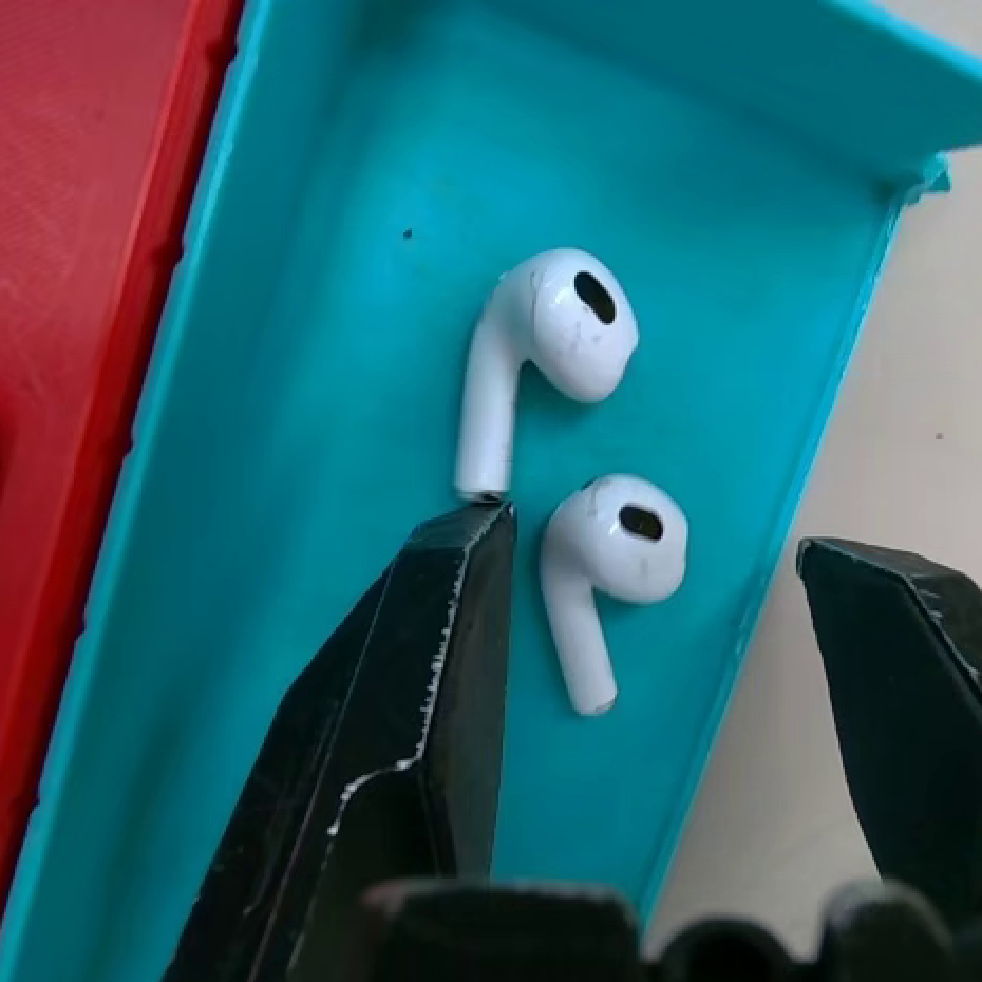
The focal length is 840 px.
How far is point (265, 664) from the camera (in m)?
0.105
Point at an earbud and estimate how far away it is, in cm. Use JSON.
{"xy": [617, 539], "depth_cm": 9.7}
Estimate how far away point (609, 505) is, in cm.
10.1
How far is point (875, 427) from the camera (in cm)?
11.1
